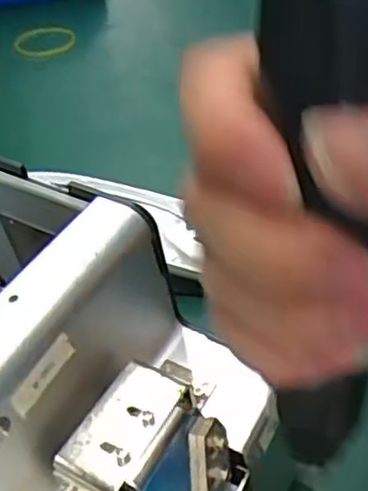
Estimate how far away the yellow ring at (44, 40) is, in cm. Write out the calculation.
Opposite edges: (13, 45), (76, 39)
Real size ~ 6.3 cm
Size in pixels = sqrt((76 - 13)**2 + (45 - 39)**2) = 63 px
Focal length ~ 670 px
Distance from the camera = focal length * real size / size in pixels = 670 * 6.3 / 63 = 67.0 cm
